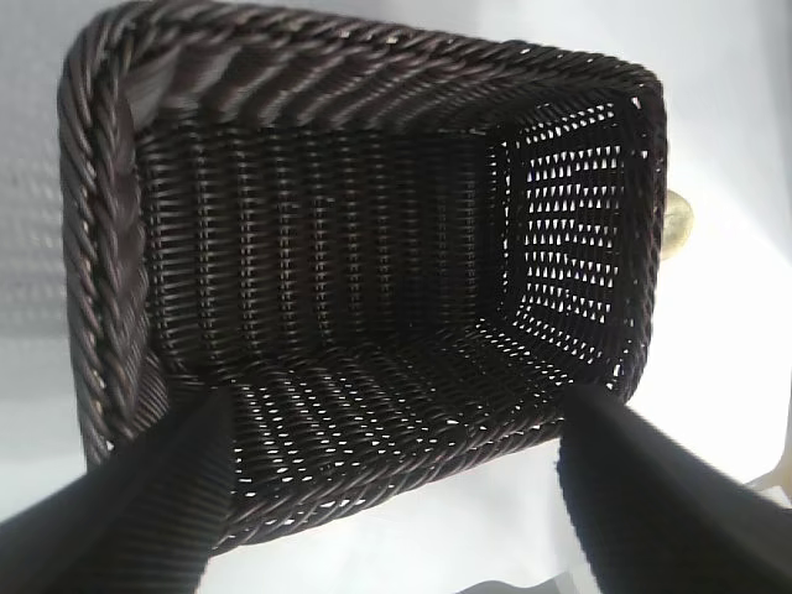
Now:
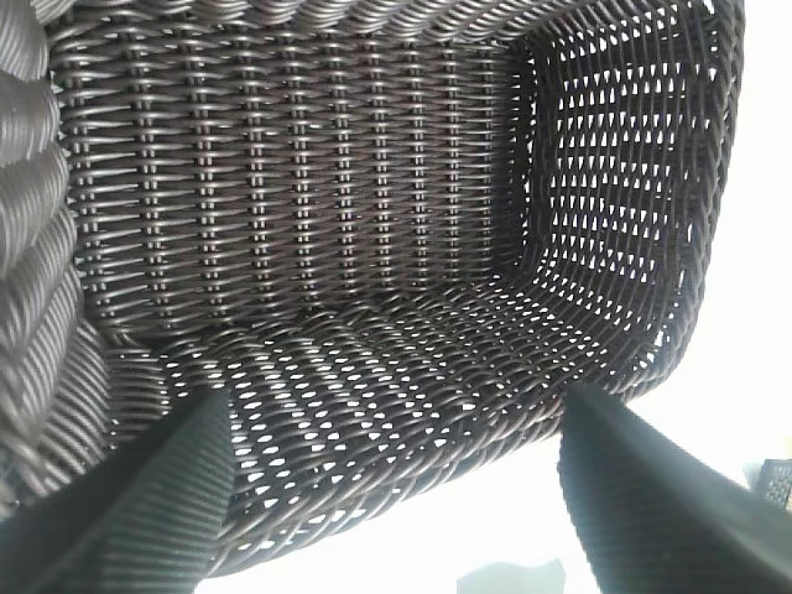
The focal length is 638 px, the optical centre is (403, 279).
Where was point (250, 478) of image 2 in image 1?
[278, 470]
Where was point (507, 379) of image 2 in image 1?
[486, 401]
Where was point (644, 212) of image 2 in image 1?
[599, 264]
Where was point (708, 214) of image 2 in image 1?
[649, 266]
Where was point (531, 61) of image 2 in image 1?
[504, 144]
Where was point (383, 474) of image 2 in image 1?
[380, 470]
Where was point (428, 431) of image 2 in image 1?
[419, 440]
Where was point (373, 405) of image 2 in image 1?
[374, 419]
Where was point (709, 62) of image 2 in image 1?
[641, 146]
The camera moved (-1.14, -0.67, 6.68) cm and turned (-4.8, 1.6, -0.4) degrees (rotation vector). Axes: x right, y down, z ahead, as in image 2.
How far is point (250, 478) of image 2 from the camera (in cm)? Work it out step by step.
Match in image 1: (278, 470)
Lens distortion: small
Corrected for the turn = (278, 470) rotated by (4.8, -1.6, 0.4) degrees = (261, 413)
Shift in y = 413 - 478 = -65 px
Pixels from centre = 413 - 279 = 134 px
Depth = (focal length · move down - pixels from centre · move ahead) / shift = (638 · (-0.67) - 134 · 6.68) / (-65) = (-427.46 - 895.12) / (-65) = -1322.58 / (-65) = 20.3 cm
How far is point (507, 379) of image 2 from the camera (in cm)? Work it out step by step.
Match in image 1: (486, 401)
Lens distortion: small
Corrected for the turn = (486, 401) rotated by (4.8, -1.6, 0.4) degrees = (466, 347)
Shift in x = 466 - 507 = -41 px
Pixels from centre = 466 - 403 = 63 px
Depth = (focal length · move right - pixels from centre · move ahead) / shift = (638 · (-1.14) - 63 · 6.68) / (-41) = (-727.32 - 420.84) / (-41) = -1148.16 / (-41) = 28.0 cm
